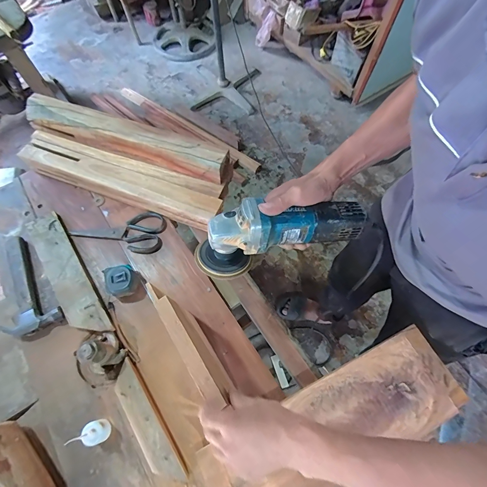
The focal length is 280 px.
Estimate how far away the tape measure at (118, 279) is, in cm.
61.6
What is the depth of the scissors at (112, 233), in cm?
68.9
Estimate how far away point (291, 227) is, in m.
0.392
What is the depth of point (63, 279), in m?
0.623
